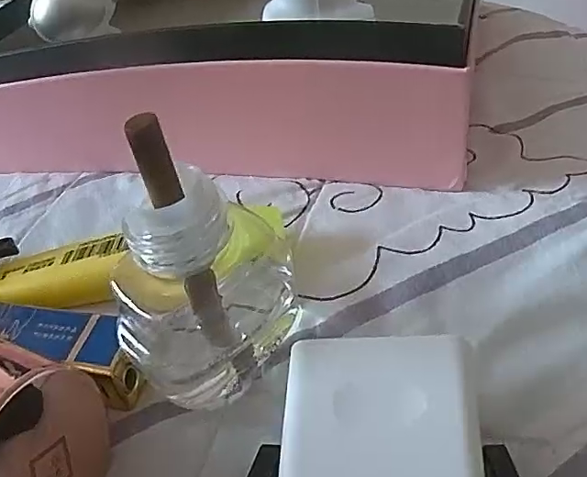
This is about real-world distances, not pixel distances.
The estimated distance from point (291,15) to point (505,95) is 10.8 cm.
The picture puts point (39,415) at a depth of 10.3 cm.
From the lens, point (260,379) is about 13.9 cm away.
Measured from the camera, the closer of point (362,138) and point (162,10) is point (362,138).
